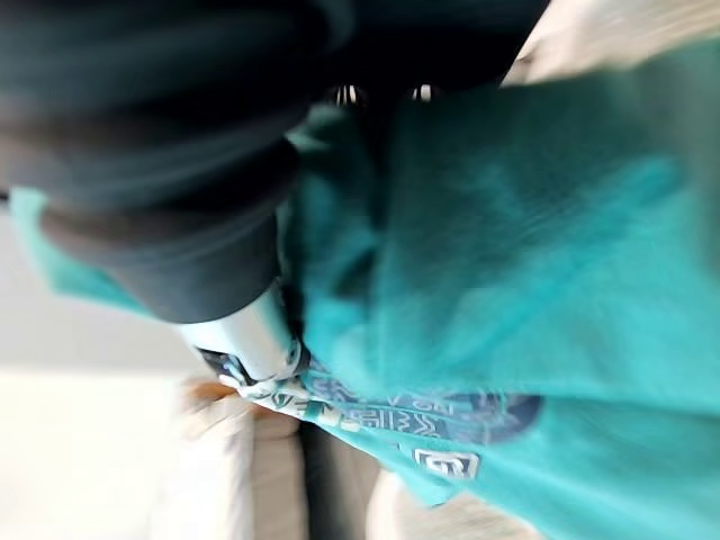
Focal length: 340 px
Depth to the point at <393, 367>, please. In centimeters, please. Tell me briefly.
The point at <393, 367> sits about 8.7 cm away.
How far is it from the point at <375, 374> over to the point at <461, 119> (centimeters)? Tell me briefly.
I get 7.5 cm.
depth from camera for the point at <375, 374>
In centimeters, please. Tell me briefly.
9.0 cm from the camera.
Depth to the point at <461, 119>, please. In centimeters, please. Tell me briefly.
Close to 9.6 cm.
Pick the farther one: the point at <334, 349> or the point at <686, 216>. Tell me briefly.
The more distant is the point at <334, 349>.
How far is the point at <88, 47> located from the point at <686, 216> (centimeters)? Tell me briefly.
About 10.5 cm.
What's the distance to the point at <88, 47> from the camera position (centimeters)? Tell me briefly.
Roughly 3.9 cm from the viewpoint.
